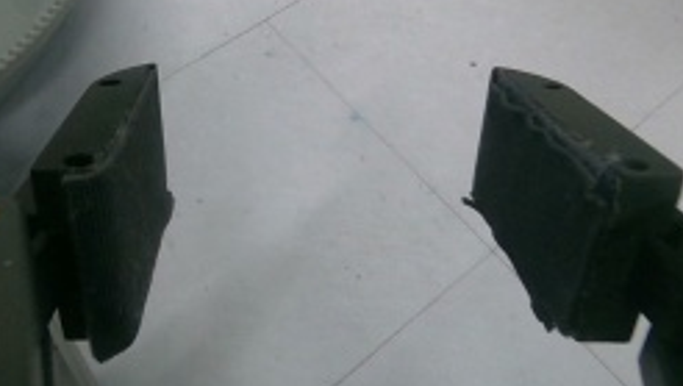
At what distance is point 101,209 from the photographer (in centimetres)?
7.7

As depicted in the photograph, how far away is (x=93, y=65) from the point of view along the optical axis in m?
0.17

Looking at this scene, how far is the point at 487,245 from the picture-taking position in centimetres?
15.4

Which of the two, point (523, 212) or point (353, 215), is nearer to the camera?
point (523, 212)

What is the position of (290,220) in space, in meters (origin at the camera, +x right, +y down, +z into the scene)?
(-0.013, 0.007, 0.152)

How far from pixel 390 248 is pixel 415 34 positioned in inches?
2.71

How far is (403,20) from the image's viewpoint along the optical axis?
0.18m

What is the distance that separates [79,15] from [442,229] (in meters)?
0.12

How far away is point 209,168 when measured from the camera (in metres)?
0.16

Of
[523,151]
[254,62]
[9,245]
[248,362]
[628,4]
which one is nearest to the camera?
[9,245]

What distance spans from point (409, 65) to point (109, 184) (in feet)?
0.38

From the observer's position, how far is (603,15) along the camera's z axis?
0.19m

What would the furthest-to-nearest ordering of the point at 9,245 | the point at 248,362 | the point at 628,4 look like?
the point at 628,4, the point at 248,362, the point at 9,245

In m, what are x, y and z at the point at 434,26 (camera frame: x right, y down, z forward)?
(0.028, -0.050, 0.183)

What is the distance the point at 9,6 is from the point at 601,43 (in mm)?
179

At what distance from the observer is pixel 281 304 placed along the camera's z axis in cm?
14.2

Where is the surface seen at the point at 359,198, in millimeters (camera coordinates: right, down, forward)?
(4, 1, 156)

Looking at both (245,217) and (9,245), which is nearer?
(9,245)

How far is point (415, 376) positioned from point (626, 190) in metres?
0.07

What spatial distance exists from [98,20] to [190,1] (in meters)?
0.03

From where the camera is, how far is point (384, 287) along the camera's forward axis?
147 millimetres

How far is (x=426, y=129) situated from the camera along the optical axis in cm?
16.7
